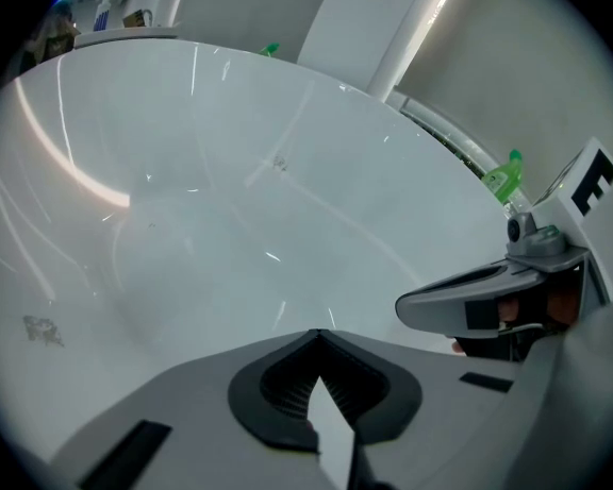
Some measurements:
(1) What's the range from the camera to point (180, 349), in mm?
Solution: About 239mm from the camera.
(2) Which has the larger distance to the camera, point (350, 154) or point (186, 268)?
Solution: Point (186, 268) is further.
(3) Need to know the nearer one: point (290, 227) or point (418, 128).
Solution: Point (418, 128).
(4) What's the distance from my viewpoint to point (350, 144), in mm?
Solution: Approximately 255mm.
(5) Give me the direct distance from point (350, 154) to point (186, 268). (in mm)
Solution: approx 439mm
